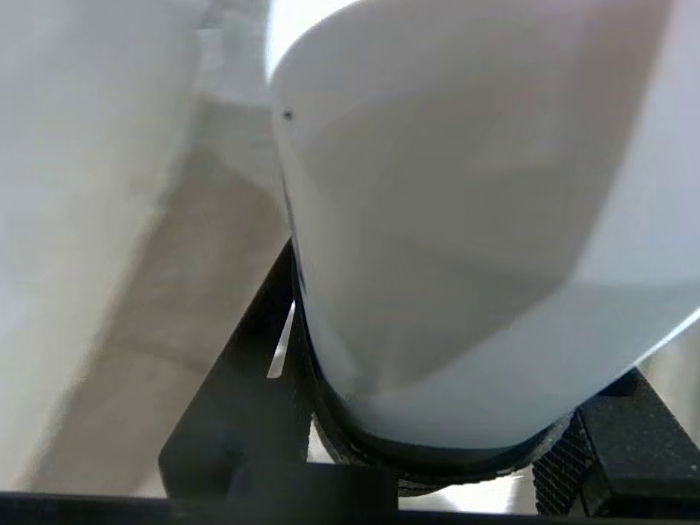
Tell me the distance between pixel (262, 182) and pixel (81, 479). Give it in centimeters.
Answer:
23.1 cm
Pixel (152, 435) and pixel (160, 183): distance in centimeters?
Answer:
17.2 cm
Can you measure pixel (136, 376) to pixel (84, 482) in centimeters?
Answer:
7.0 cm
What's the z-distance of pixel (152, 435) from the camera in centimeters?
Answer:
31.9 cm
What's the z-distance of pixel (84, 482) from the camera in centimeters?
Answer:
30.6 cm
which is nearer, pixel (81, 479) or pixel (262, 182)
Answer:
pixel (81, 479)
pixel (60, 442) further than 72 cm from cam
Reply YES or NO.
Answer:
NO
